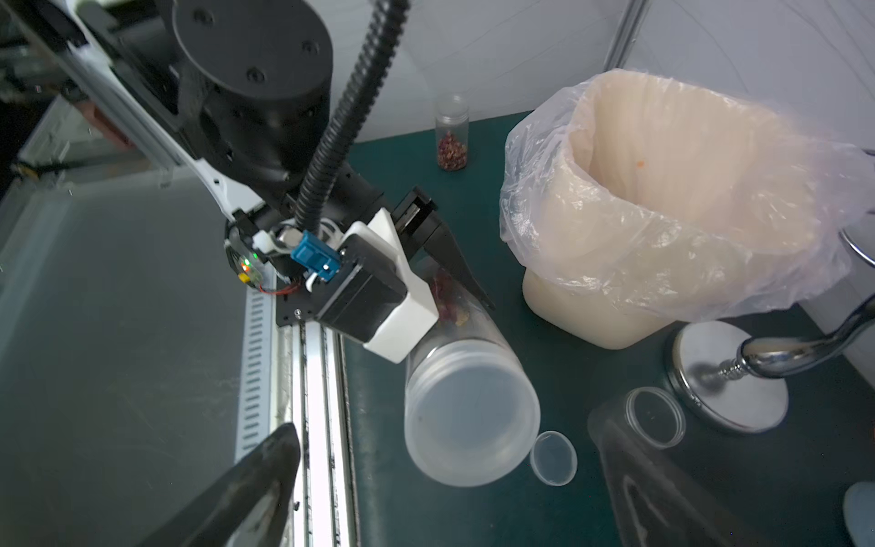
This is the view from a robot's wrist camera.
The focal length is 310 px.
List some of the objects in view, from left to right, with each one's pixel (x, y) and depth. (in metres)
small glass jar: [452, 122]; 0.569 m
clear empty container: [472, 410]; 0.118 m
clear empty container: [553, 457]; 0.387 m
clear empty container: [652, 414]; 0.324 m
clear plastic bag: [664, 197]; 0.427 m

